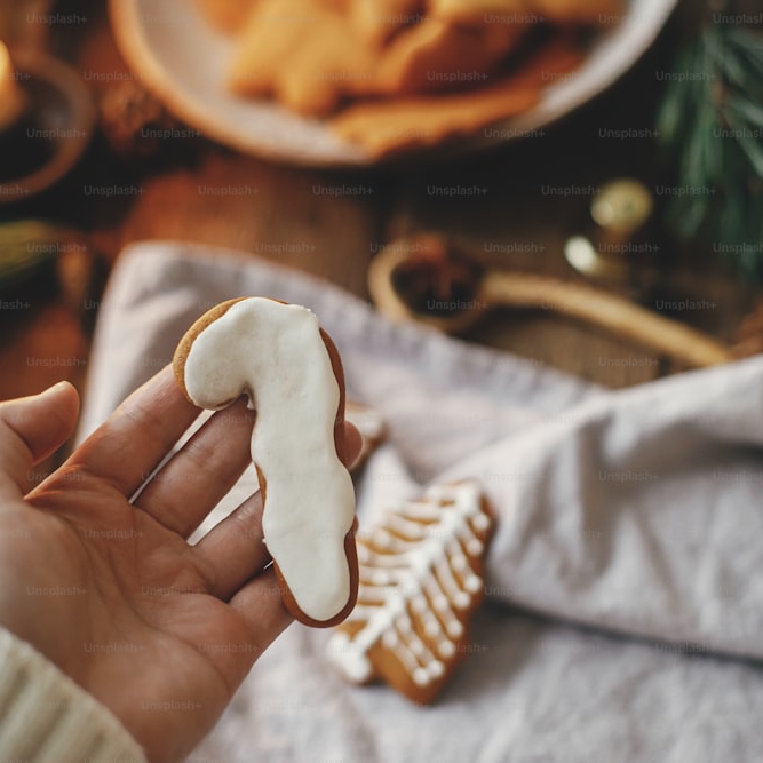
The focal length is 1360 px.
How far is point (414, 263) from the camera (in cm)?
57.3
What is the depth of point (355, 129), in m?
0.566
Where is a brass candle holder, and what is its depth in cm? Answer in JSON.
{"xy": [12, 145], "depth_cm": 58.9}
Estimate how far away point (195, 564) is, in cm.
43.3
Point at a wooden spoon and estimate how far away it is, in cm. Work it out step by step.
Position in the image: (482, 288)
Endpoints: (368, 271), (725, 347)
Apparent size = √((725 - 368)² + (347 - 271)²) = 365 px
Real size ≈ 15.3 cm
Distance from the camera = focal length · real size / apparent size = 1360 · 15.3 / 365 = 57.0 cm
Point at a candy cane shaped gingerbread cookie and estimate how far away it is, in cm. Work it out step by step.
Position in the image: (285, 439)
Endpoints: (241, 300), (340, 620)
Apparent size = √((340 - 241)² + (620 - 300)²) = 335 px
Real size ≈ 10.2 cm
Distance from the camera = focal length · real size / apparent size = 1360 · 10.2 / 335 = 41.4 cm
